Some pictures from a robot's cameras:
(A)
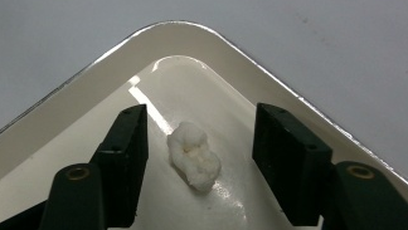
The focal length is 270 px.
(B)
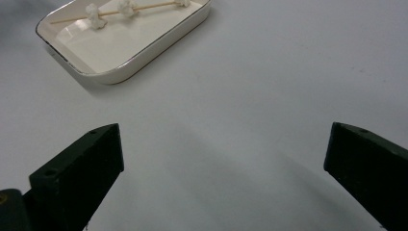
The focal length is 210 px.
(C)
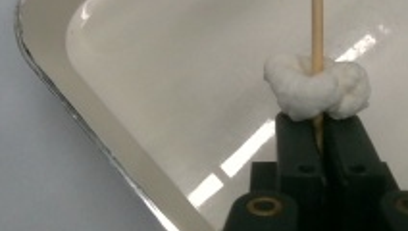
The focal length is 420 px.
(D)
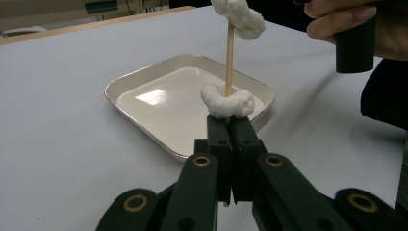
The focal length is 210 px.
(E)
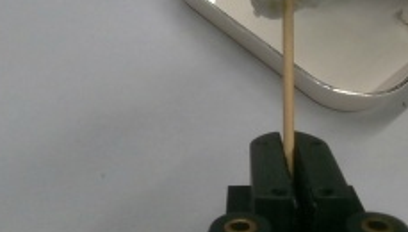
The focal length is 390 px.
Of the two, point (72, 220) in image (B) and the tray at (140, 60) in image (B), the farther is the tray at (140, 60) in image (B).
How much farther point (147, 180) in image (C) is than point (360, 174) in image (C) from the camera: 1.8 in.
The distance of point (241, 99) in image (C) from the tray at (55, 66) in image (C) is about 2.3 in.
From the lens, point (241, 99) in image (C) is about 5.4 in away.
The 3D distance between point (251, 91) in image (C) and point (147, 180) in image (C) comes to 1.8 in.
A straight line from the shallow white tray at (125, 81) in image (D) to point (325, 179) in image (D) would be 9.0 in long.
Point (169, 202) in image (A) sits 4.3 in from the camera.
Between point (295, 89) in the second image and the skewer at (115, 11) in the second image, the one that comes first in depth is point (295, 89) in the second image.
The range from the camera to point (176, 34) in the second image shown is 7.3 in.
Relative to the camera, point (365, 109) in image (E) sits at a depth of 7.0 in.
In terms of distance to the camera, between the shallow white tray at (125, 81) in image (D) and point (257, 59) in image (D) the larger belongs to point (257, 59) in image (D).
